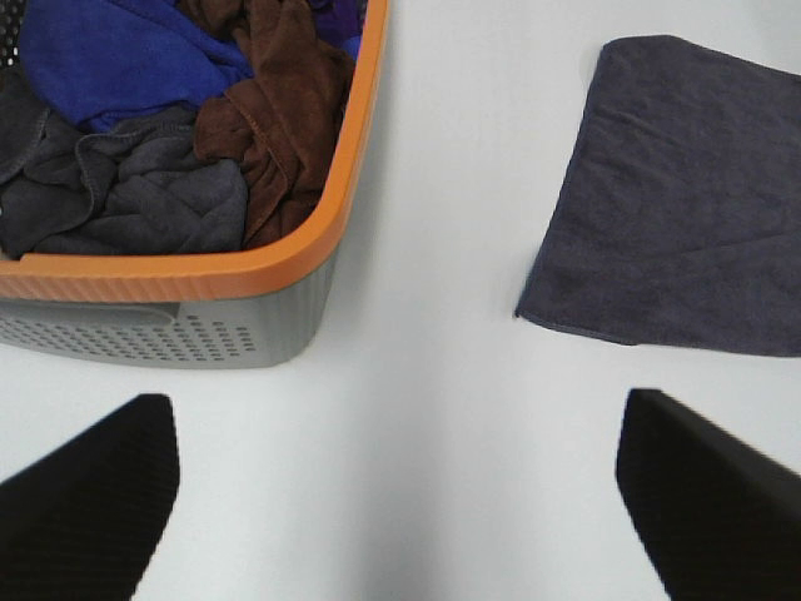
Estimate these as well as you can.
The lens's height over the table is 41cm.
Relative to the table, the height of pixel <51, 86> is 7cm.
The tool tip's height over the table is 29cm.
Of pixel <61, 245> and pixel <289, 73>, pixel <289, 73> is higher.
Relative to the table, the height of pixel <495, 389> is 0cm.
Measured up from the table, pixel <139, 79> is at 7cm.
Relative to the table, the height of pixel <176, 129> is 6cm.
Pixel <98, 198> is 7cm above the table.
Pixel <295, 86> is 8cm above the table.
